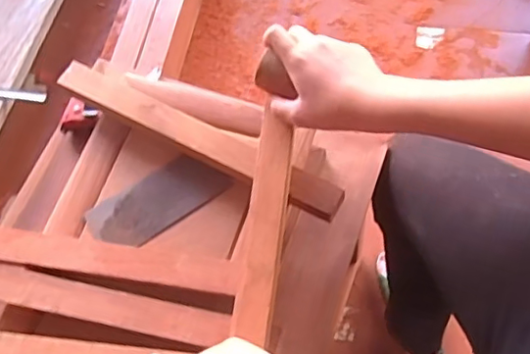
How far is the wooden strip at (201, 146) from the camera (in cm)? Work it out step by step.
Endpoints: (65, 68), (339, 204)
Actual size ≈ 32.6 cm
Apparent size = √((339 − 65)² + (204 − 68)²) = 306 px
Focal length ≈ 580 px
Distance = focal length × actual size ÷ apparent size = 580 × 32.6 ÷ 306 = 61.8 cm
